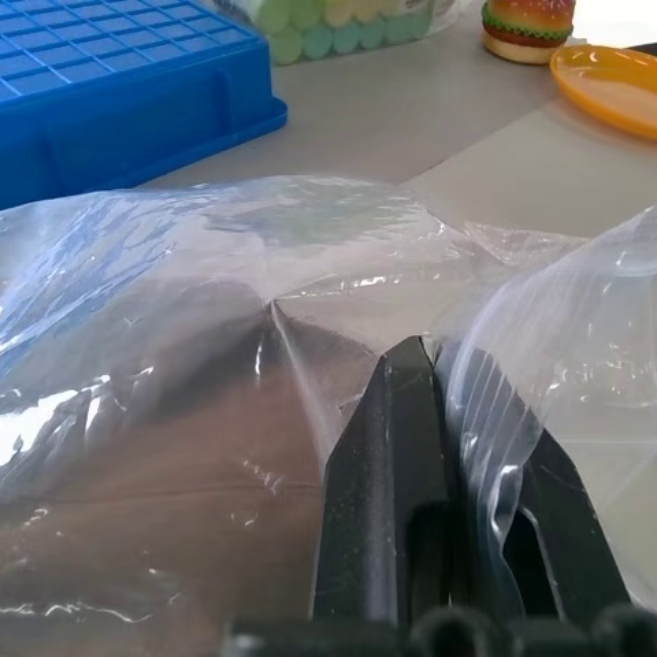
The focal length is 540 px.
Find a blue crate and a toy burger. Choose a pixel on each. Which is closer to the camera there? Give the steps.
Blue crate: pixel (75, 96), depth ≈ 27.7 cm
Toy burger: pixel (526, 30), depth ≈ 53.5 cm
Comparison: 27.7 < 53.5
Closer: blue crate
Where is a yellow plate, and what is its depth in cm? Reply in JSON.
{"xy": [638, 92], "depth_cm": 52.6}
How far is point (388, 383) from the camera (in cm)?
7.4
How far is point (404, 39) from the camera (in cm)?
54.5
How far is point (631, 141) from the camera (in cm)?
46.0
